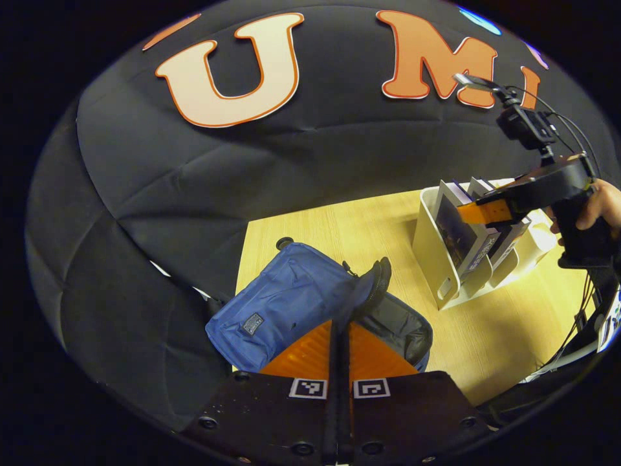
which nearer the point at [313, 107] vs the point at [424, 148] ... The point at [313, 107]
front-most of the white bookshelf at pixel [437, 259], the point at [381, 232] ... The white bookshelf at pixel [437, 259]
the blue schoolbag at pixel [289, 304] depth ... 36.9 centimeters
measured depth of the point at [295, 127] ... 41.6 centimeters
the point at [250, 192] range from camera ... 58.9 centimeters
distance from camera to the point at [206, 182] ... 51.1 centimeters
sensor-to-point at [425, 298] distance ... 39.8 centimeters
3D distance between the white bookshelf at pixel [437, 259] and the blue schoolbag at pixel [289, 304] ... 31.3 centimeters
